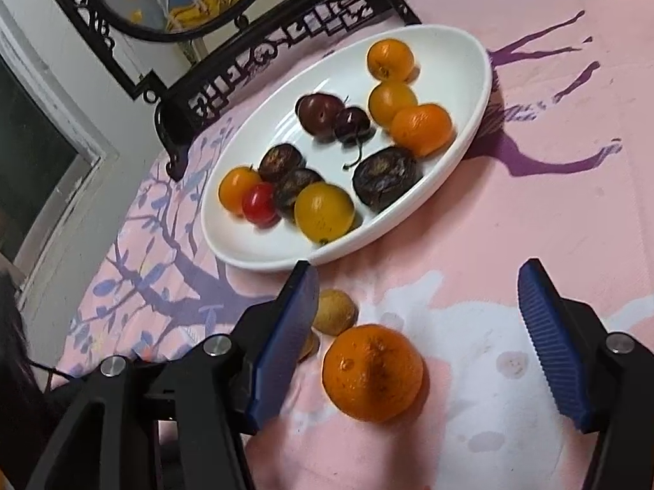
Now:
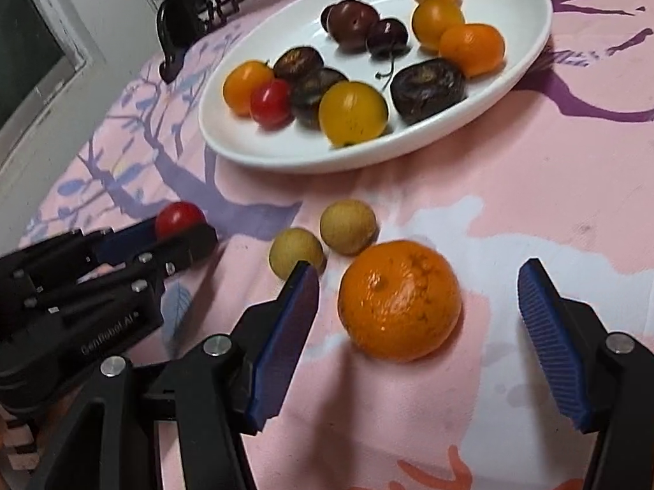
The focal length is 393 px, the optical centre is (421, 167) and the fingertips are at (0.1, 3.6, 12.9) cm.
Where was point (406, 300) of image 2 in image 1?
[370, 376]
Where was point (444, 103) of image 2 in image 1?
[400, 190]
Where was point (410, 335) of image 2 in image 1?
[376, 403]
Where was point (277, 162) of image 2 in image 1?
[269, 265]
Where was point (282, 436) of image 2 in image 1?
[299, 486]
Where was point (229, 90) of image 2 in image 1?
[223, 196]
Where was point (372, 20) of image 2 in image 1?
[337, 110]
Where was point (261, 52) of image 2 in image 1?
[247, 154]
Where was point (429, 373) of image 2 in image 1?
[404, 430]
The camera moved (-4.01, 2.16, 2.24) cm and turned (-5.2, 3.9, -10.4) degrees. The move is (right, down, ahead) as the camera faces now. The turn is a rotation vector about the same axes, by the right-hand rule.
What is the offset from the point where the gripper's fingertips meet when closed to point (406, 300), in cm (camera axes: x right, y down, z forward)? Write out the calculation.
In image 1: (370, 376)
Lens distortion: too large to triangulate
Depth ≈ 12.4 cm
Right of the camera ≈ -0.5 cm
Down from the camera ≈ 4.4 cm
From the fingertips = (right, down, depth) − fingertips = (-0.5, 4.4, 12.4) − (0.1, 3.6, 12.9) = (-0.6, 0.8, -0.5) cm
Between the fingers? yes
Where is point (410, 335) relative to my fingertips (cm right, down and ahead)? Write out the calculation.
In image 1: (376, 403)
Lens distortion: too large to triangulate
Depth ≈ 12.1 cm
Right of the camera ≈ -0.4 cm
Down from the camera ≈ 5.5 cm
From the fingertips = (right, down, depth) − fingertips = (-0.4, 5.5, 12.1) − (0.1, 3.6, 12.9) = (-0.5, 1.9, -0.8) cm
Between the fingers? maybe
